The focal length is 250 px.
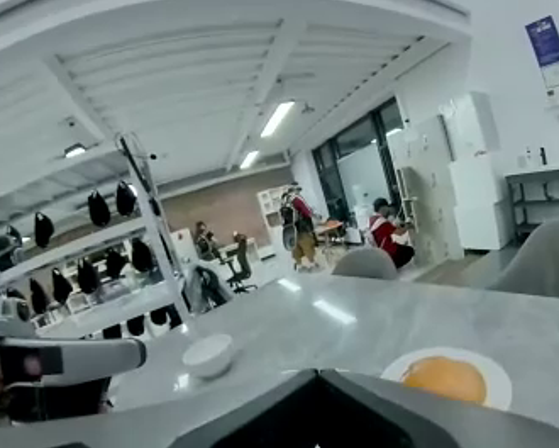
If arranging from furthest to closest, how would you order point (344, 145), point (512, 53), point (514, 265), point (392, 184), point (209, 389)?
point (344, 145)
point (392, 184)
point (512, 53)
point (514, 265)
point (209, 389)

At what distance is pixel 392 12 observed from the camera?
172.9cm

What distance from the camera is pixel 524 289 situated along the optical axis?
485mm

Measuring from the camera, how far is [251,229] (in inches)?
212.44

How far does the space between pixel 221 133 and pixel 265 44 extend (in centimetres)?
226.0

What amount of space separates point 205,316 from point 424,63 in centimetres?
376.7

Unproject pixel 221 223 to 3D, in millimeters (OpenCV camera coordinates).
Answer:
(-1191, -23, 5247)

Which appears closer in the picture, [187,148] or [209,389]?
[209,389]

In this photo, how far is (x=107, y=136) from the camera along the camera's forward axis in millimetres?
2765

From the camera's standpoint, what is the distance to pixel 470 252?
8.163 ft

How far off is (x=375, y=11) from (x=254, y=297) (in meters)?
2.344

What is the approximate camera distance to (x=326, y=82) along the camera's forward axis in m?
3.537

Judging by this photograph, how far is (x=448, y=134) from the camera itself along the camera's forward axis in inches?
98.05

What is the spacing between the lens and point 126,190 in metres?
1.786

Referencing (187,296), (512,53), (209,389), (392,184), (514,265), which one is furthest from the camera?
(392,184)

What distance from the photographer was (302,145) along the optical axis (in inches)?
205.58

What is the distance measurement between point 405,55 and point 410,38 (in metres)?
0.315

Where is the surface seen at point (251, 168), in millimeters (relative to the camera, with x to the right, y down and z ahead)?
(-595, -1149, 5374)

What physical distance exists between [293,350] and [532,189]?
296.2cm

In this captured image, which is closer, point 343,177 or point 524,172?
point 524,172

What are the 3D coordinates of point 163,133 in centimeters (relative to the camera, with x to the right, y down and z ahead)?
(-173.2, -134.2, 366.0)

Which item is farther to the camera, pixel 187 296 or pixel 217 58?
pixel 217 58

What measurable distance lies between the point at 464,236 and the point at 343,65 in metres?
2.700
